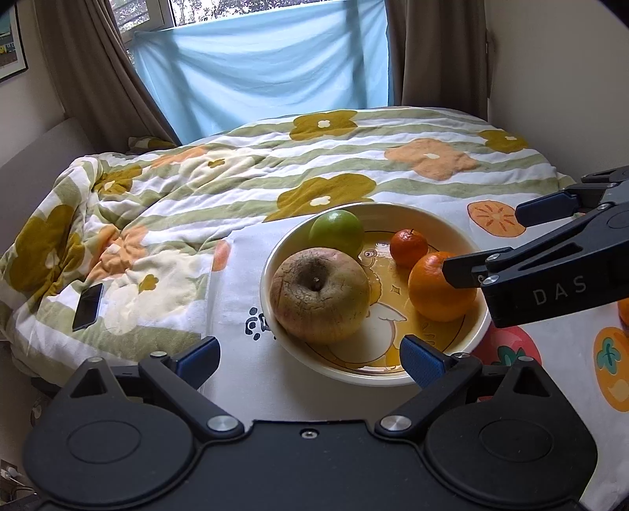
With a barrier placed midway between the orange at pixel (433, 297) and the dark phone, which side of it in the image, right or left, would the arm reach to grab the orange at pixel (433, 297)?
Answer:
right
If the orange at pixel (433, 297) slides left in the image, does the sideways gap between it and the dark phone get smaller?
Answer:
yes
